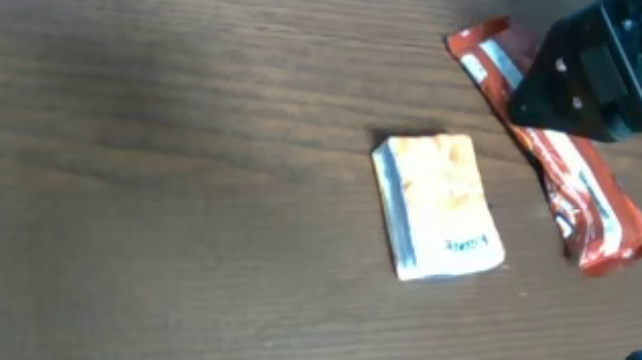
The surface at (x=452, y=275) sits 36.8 cm from the camera.
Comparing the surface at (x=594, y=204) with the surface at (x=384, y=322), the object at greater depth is the surface at (x=594, y=204).
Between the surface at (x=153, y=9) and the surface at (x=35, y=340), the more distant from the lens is the surface at (x=153, y=9).
